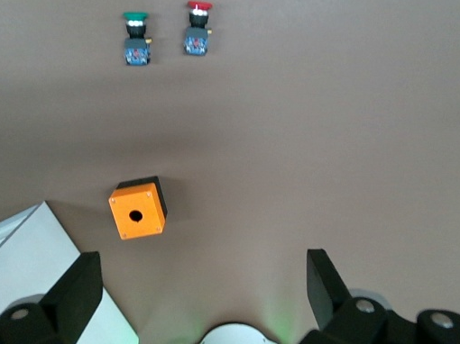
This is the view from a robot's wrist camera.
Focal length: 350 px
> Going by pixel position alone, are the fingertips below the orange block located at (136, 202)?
yes
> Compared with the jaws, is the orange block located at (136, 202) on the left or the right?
left
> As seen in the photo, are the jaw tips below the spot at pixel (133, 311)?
no
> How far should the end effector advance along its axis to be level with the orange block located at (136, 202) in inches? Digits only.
15.6
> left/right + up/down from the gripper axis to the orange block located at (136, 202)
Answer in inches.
5.3 left, 4.2 down
